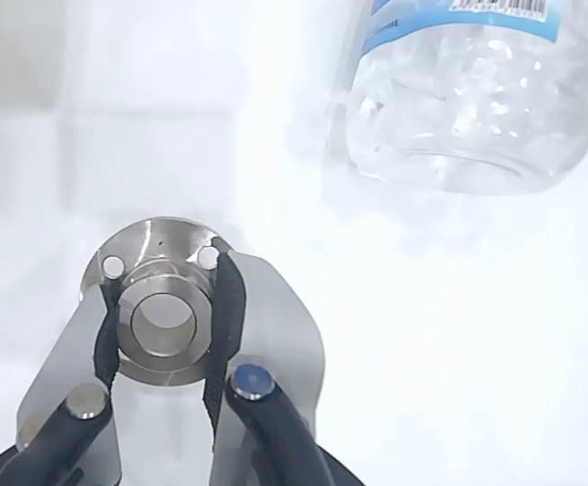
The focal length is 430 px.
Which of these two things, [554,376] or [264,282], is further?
[554,376]

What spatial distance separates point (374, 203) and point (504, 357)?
0.267ft

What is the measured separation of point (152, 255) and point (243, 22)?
106mm

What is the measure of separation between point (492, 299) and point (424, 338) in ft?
0.103

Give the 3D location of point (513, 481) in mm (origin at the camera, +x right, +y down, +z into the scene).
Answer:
(90, 101, 197)

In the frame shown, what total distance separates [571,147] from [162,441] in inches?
6.78

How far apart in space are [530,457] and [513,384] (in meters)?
0.033

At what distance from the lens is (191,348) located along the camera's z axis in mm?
116

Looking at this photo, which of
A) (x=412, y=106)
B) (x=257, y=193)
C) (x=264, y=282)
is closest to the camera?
(x=264, y=282)

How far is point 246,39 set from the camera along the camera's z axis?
17.4 cm

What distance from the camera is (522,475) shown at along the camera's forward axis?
198 millimetres

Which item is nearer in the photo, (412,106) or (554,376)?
(412,106)

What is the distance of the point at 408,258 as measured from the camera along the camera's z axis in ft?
0.615

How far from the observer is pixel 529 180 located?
150 millimetres

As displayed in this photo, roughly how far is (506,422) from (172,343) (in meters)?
0.151

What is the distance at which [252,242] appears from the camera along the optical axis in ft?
0.575

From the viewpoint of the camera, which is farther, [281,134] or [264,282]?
[281,134]

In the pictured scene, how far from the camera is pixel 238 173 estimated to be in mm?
174

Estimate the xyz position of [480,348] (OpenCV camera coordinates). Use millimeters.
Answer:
(73, 45, 193)

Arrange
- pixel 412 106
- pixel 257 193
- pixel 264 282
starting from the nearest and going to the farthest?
pixel 264 282
pixel 412 106
pixel 257 193

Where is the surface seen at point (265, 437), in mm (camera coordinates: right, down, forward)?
(-5, 34, 73)

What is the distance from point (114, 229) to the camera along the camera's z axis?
16.5 cm

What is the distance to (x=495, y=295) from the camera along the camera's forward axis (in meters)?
0.194
